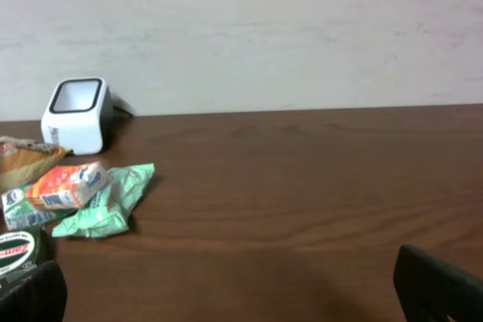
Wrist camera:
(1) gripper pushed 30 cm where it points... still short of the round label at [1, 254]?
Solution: No
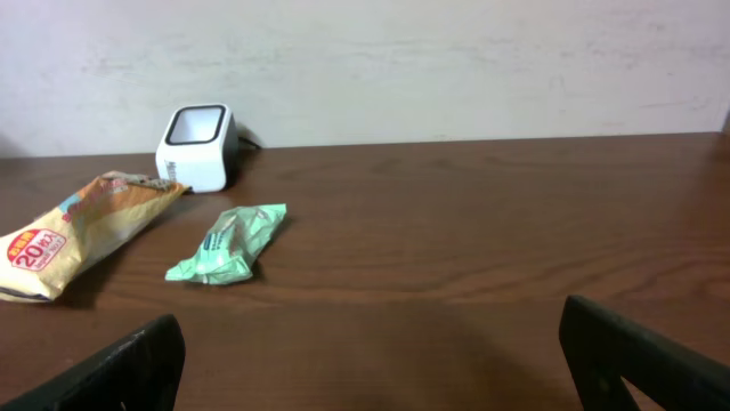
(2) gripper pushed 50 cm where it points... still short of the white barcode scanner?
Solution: No
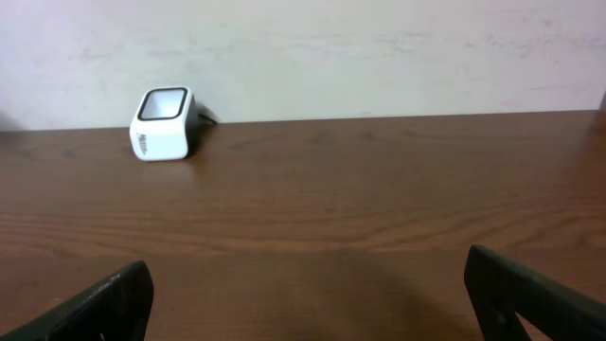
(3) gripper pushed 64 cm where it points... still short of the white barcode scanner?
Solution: No
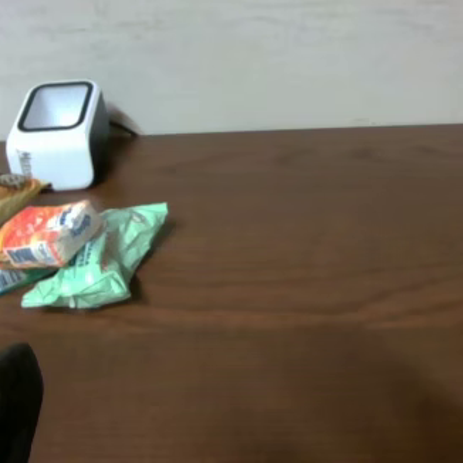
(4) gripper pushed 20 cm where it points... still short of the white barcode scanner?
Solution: Yes
